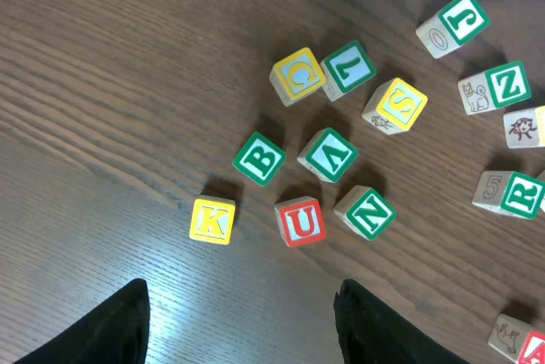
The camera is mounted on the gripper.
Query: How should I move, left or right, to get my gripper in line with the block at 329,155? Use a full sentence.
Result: The lateral correction needed for the block at 329,155 is to the right.
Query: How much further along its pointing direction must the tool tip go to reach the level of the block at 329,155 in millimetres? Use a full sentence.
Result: In the pointing direction, the distance still to close between the jaws and the block at 329,155 is 154 mm.
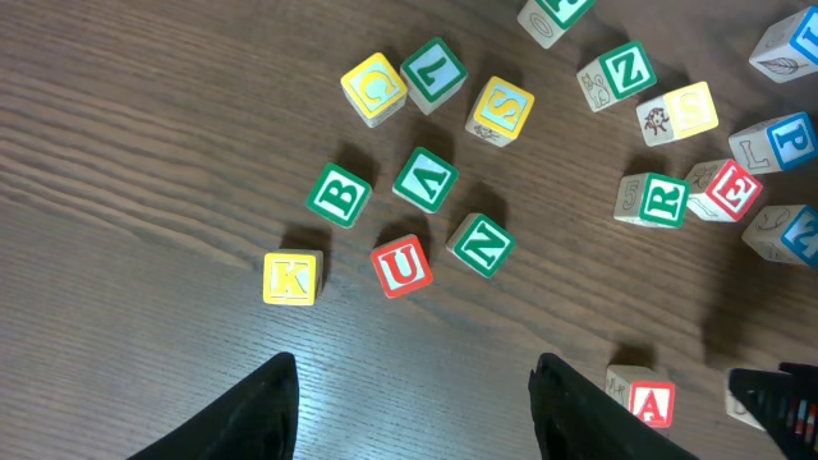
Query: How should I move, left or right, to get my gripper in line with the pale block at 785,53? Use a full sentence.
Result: The lateral correction needed for the pale block at 785,53 is to the right.
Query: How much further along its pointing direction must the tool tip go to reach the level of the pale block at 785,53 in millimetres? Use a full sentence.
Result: In the pointing direction, the distance still to close between the jaws and the pale block at 785,53 is 221 mm.
